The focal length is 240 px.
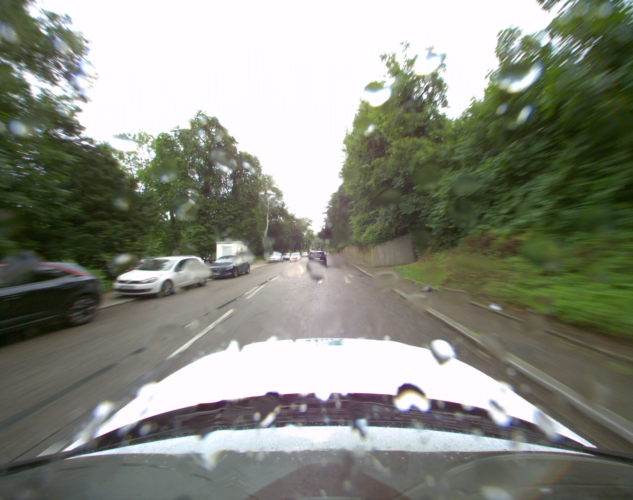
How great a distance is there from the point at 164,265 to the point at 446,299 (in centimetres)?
1139

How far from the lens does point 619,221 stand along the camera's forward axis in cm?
475

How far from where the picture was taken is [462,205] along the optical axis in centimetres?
963

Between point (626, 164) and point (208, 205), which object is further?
point (208, 205)

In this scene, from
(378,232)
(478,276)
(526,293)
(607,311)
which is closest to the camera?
(607,311)

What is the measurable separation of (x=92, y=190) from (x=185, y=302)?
7.18 metres

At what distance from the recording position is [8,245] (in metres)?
6.45

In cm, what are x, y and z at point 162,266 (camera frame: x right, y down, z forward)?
(-720, 81, 1078)

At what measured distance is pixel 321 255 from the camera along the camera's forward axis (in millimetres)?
21755

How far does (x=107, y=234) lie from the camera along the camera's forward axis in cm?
980

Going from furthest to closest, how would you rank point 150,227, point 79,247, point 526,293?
point 150,227 → point 79,247 → point 526,293

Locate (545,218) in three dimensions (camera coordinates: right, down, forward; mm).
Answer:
(5541, -738, 5848)

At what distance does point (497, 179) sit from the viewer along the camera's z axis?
342 inches

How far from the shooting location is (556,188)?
6.07m

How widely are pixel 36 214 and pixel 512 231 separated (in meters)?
15.2

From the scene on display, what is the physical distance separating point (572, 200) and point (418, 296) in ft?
14.4

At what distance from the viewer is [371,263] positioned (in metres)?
20.5

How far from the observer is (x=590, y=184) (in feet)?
18.4

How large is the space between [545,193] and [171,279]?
12462 mm

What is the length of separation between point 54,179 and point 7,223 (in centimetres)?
177

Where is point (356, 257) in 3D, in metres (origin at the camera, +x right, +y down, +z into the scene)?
(4.78, 1.16, 32.10)

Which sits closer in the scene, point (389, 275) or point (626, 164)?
point (626, 164)

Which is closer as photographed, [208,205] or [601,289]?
[601,289]
